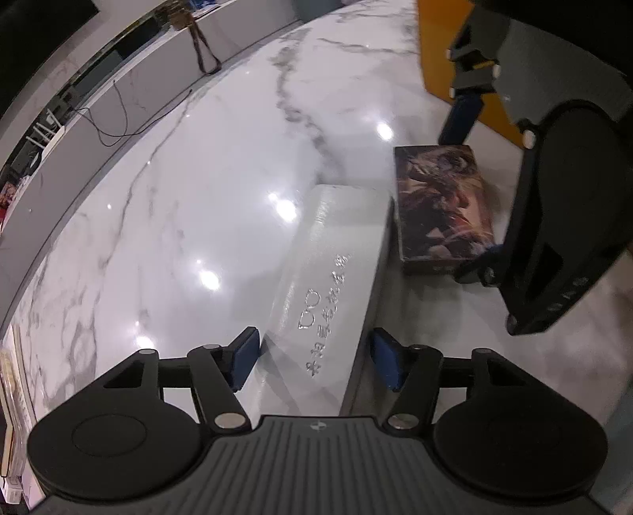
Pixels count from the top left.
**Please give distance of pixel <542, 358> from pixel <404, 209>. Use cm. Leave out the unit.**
12.6

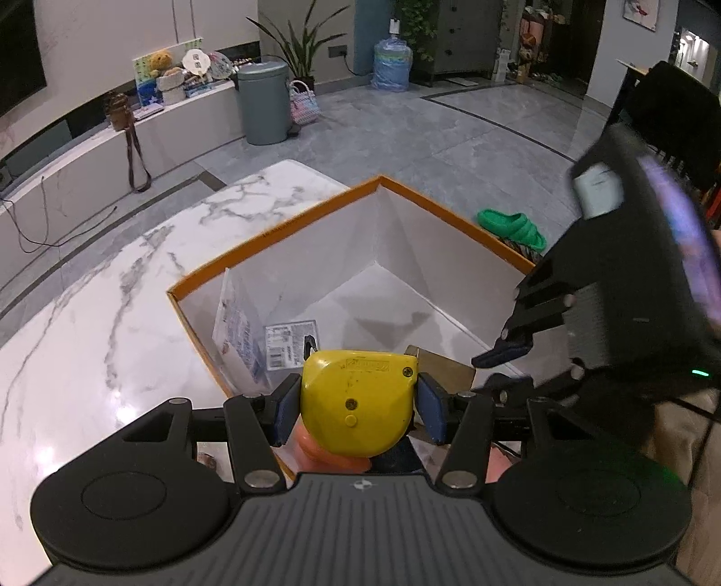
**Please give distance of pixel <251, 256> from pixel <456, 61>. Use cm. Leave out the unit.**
292.6

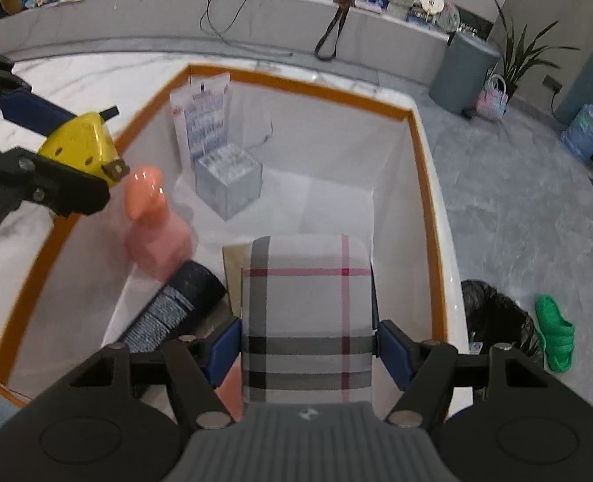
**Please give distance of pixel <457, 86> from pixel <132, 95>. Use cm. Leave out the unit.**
147.6

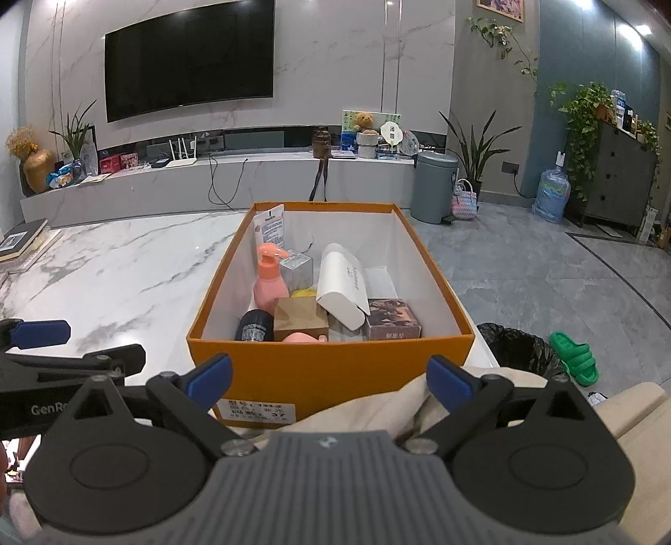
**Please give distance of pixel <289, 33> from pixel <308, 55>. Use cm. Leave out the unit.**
19.7

